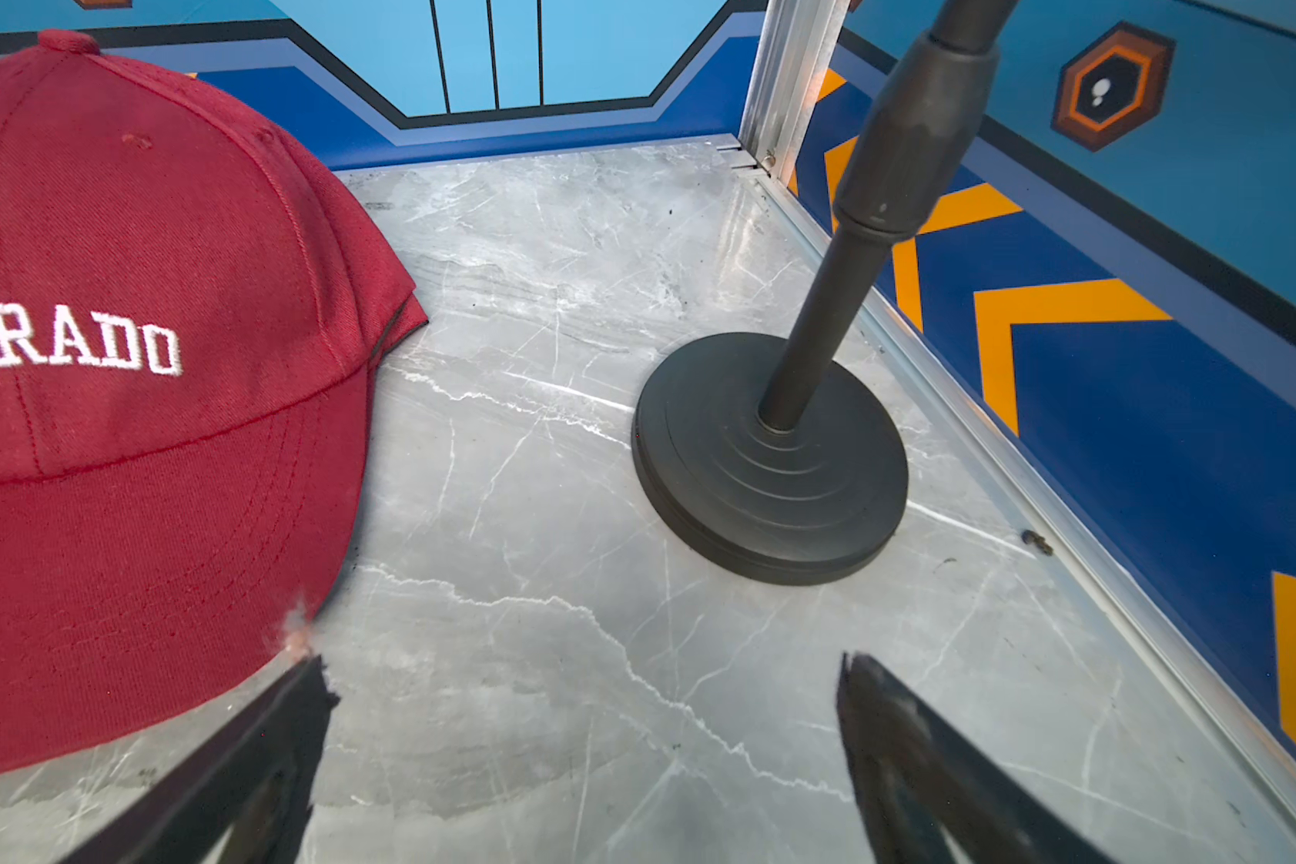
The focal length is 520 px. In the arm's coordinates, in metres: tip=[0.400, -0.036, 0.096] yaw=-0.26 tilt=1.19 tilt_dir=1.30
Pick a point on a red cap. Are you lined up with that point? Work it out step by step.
Red cap: at (85, 339)
Spot straight below the gripper: (577, 767)
Error right in the picture ≈ -0.154 m
Error up in the picture ≈ 0.088 m
Picture right, in the arm's axes = (cos(yaw), sin(yaw)) = (cos(-0.26), sin(-0.26)) = (0.966, -0.257)
Picture up, in the arm's axes = (-sin(yaw), cos(yaw)) = (0.257, 0.966)
Move = error right * picture right + error up * picture up = -0.154 * (0.966, -0.257) + 0.088 * (0.257, 0.966) = (-0.126, 0.125) m
Target = tip + move = (0.400, -0.036) + (-0.126, 0.125) = (0.274, 0.089) m
Length of the move = sqrt((-0.126)^2 + 0.125^2) = 0.177 m
Lined up (within 0.02 m)? 0.177 >= 0.02, so no
